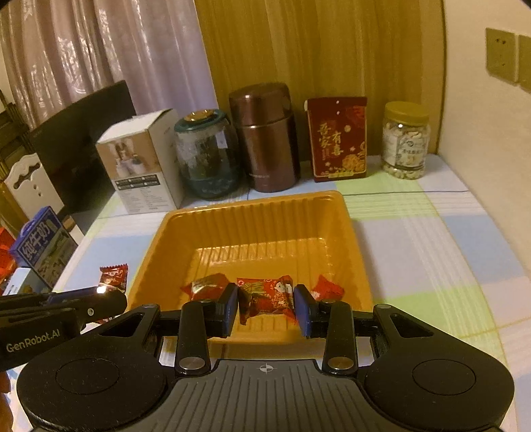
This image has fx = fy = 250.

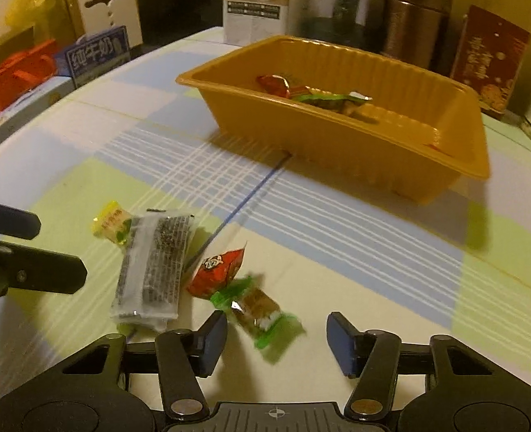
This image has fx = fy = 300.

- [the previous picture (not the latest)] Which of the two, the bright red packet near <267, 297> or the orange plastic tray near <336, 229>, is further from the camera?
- The orange plastic tray is further away.
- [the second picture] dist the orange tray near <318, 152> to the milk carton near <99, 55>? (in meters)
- Just about 0.830 m.
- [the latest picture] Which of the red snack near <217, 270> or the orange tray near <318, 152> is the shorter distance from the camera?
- The red snack.
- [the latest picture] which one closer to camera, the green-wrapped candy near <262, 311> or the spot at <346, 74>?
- The green-wrapped candy near <262, 311>.
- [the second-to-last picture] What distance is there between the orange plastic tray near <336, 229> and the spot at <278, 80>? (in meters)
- I get 0.319 m.
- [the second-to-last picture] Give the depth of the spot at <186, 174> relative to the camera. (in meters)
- About 0.462 m.
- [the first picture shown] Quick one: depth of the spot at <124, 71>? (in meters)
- The depth is 1.129 m.
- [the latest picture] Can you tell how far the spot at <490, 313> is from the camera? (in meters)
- About 0.165 m from the camera.
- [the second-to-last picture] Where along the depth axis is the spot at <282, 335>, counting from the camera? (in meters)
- Roughly 0.208 m.
